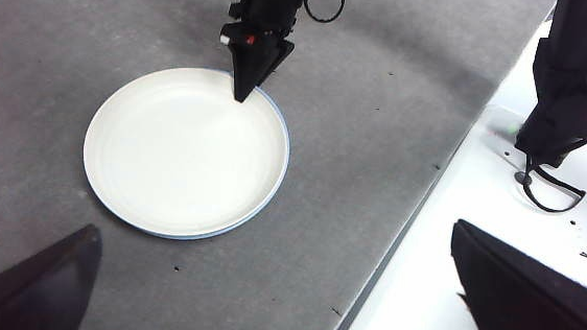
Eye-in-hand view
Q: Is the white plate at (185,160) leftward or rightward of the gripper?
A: Left.
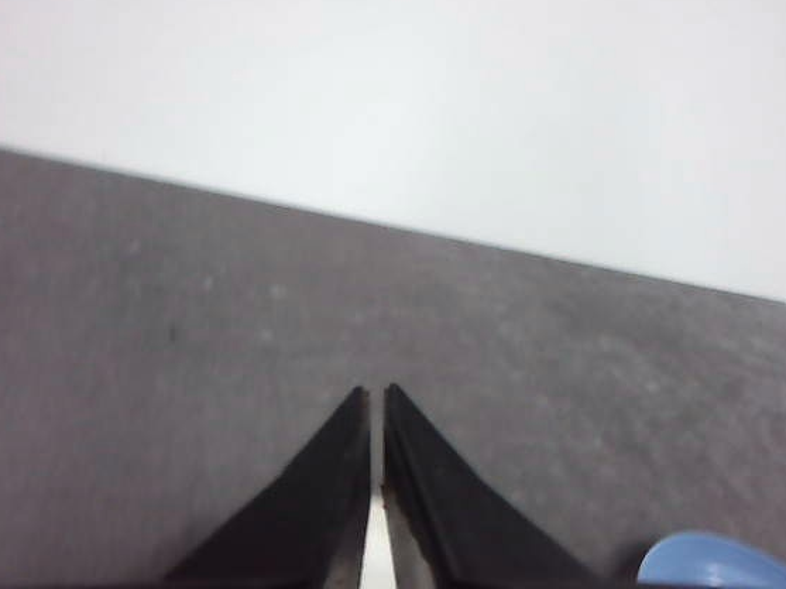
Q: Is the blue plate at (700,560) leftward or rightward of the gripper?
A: Right.
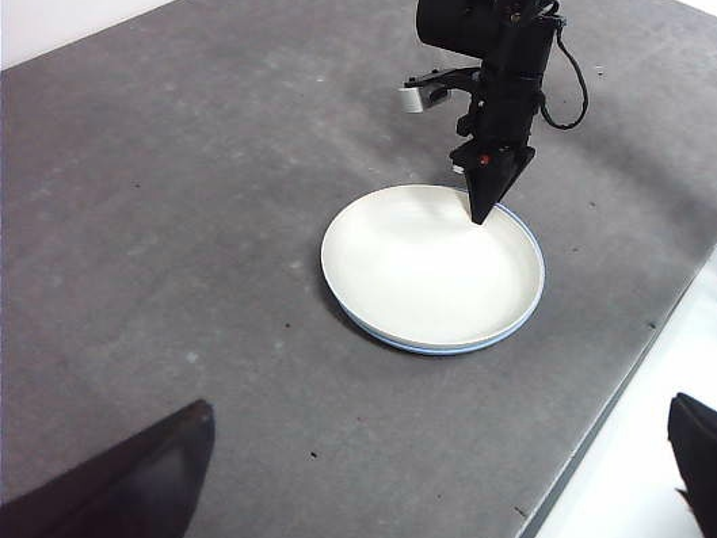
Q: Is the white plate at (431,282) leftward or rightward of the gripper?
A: Left.
